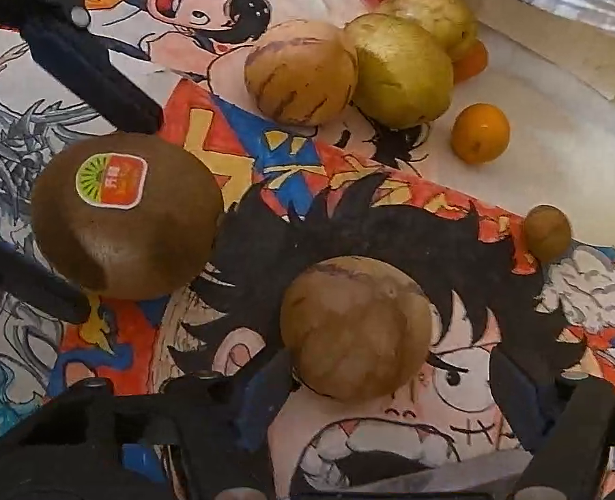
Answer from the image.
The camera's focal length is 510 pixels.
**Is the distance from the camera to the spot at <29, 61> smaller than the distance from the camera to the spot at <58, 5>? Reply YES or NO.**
NO

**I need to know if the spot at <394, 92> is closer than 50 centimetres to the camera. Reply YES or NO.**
YES

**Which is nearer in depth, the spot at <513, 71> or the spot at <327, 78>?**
the spot at <327, 78>

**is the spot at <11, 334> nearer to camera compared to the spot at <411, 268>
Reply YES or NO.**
YES

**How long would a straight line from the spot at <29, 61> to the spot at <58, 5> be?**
9.3 centimetres

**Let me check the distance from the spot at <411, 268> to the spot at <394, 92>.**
8.4 centimetres

